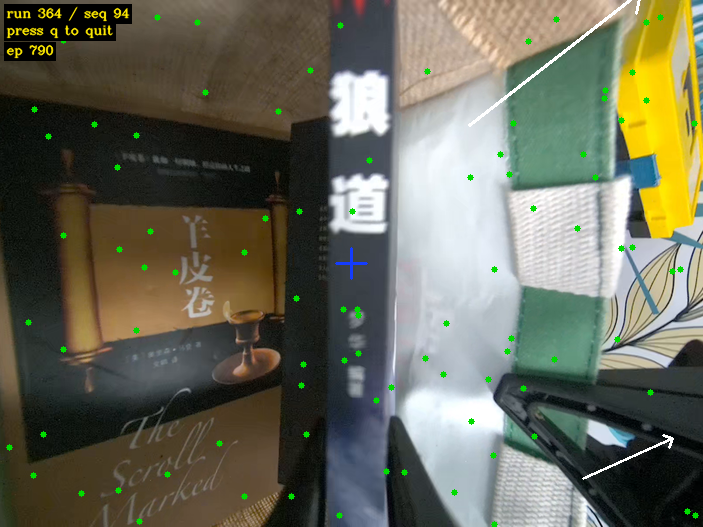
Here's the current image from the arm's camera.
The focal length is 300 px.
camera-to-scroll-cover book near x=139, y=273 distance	131mm
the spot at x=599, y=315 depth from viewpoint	106mm
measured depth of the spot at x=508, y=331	127mm
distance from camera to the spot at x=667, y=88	364mm
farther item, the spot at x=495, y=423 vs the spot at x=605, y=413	the spot at x=495, y=423
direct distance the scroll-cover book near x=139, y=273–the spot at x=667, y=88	582mm
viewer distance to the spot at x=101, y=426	128mm
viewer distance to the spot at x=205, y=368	149mm
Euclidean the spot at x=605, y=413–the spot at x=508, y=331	42mm
